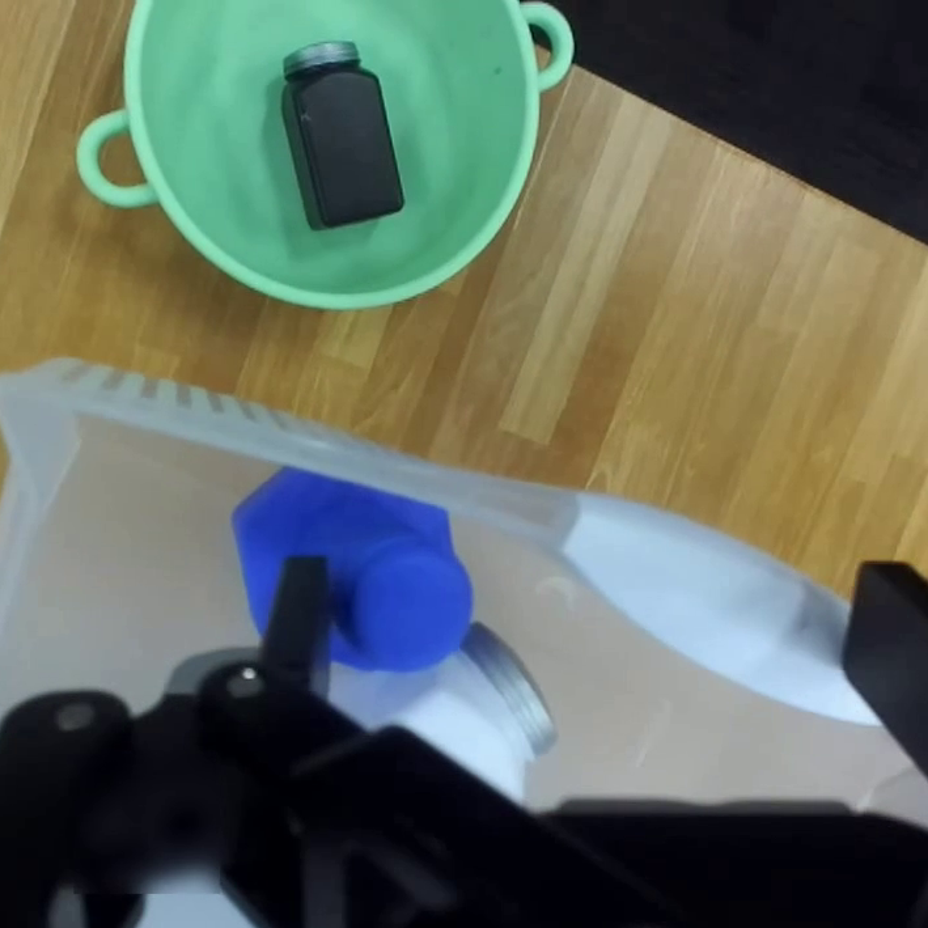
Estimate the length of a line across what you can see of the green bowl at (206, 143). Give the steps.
Real size ≈ 17.3 cm
Edge pixels: (76, 155), (533, 155)
Size in the image = 533 - 76 = 457 px
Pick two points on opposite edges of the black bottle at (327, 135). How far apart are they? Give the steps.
Real size ≈ 4.0 cm
Edge pixels: (290, 143), (388, 122)
Size in the image = √((388 - 290)² + (143 - 122)²) = 100 px
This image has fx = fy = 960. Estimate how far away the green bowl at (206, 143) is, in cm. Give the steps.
Depth = focal length × real size / size in the image = 960 × 17.3 / 457 = 36.3 cm
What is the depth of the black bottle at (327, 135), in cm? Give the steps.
Depth = focal length × real size / size in the image = 960 × 4.0 / 100 = 38.4 cm
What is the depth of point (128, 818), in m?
0.11
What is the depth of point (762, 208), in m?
0.47
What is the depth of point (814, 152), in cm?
135.2
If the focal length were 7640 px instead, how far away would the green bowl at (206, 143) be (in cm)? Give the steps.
Depth = focal length × real size / size in the image = 7640 × 17.3 / 457 = 289.2 cm
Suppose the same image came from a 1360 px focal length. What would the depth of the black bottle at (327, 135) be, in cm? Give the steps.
Depth = focal length × real size / size in the image = 1360 × 4.0 / 100 = 54.4 cm
